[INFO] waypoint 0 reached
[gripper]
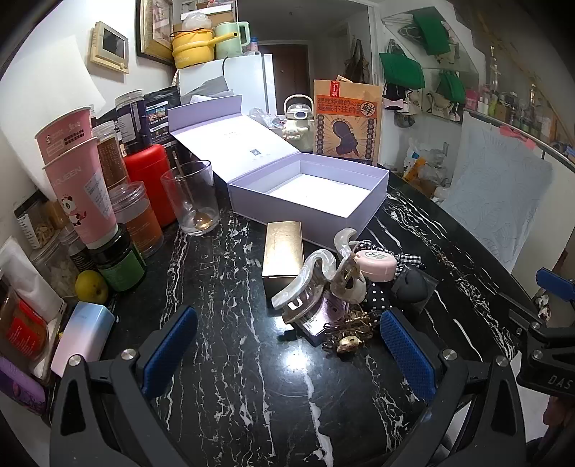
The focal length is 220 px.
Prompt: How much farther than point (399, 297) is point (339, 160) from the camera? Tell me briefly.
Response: 24.5 centimetres more distance.

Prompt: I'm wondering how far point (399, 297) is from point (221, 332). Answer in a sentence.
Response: I get 18.6 centimetres.

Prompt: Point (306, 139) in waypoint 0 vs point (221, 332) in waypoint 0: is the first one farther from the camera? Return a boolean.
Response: true

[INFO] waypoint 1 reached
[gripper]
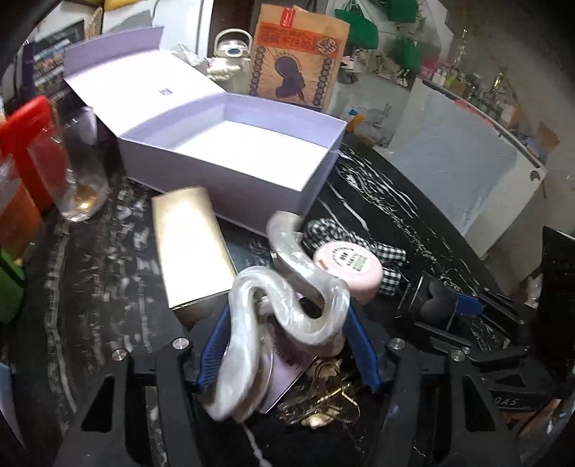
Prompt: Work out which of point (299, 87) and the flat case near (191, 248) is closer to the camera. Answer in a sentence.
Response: The flat case near (191, 248) is closest.

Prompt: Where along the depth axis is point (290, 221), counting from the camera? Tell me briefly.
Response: Roughly 14.0 centimetres from the viewpoint.

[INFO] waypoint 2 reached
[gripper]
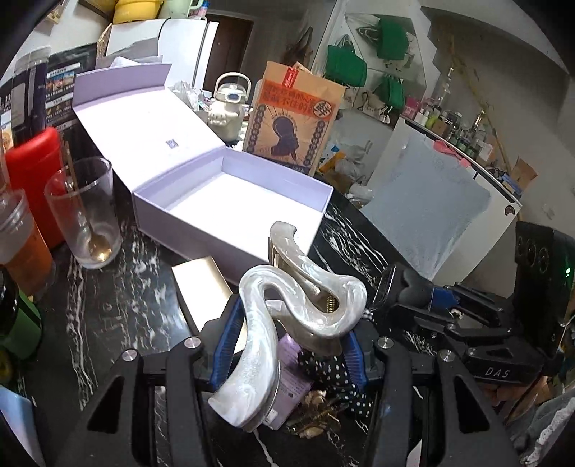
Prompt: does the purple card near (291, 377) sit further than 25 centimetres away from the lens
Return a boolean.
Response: false

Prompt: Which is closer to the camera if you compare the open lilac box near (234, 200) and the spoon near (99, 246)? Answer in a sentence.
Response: The closer one is the spoon.

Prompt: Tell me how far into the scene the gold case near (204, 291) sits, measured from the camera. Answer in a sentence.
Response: The gold case near (204, 291) sits about 18.1 centimetres away.

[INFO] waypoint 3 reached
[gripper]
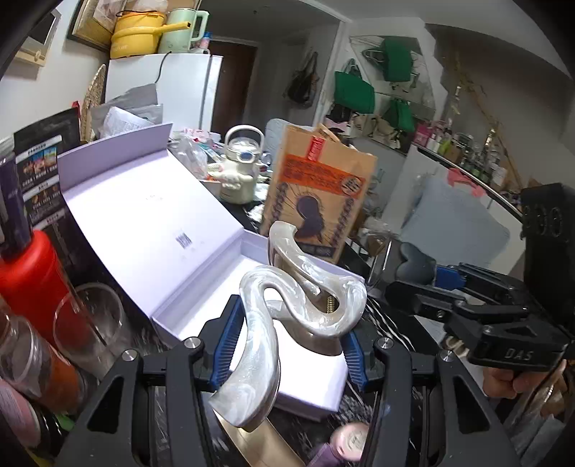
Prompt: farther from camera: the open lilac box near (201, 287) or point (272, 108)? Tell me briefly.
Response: Point (272, 108).

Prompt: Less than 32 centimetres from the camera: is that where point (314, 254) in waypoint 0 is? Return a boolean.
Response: true

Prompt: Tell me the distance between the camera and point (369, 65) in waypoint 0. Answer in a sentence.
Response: That's 151.2 centimetres.

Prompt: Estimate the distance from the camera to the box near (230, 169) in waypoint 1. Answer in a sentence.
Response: I'd estimate 15.5 centimetres.

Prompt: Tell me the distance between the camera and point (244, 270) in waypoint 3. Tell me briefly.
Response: About 37.0 centimetres from the camera.

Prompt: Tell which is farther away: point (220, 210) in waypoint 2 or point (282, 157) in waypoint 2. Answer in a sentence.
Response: Point (282, 157) in waypoint 2 is further away.

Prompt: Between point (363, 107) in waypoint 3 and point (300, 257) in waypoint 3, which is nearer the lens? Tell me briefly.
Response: Point (300, 257) in waypoint 3, by the look of it.

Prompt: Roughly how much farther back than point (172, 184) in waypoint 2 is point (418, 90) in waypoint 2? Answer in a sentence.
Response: Depth difference is 113.7 centimetres.

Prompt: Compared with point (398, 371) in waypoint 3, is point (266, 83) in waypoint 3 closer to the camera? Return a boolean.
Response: false

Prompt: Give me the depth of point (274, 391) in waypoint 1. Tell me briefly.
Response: Depth: 10.3 centimetres.

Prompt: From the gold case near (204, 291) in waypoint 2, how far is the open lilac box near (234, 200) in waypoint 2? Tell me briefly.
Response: approx 20.4 centimetres

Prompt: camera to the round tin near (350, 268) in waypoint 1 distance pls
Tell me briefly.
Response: 13.3 centimetres, roughly.

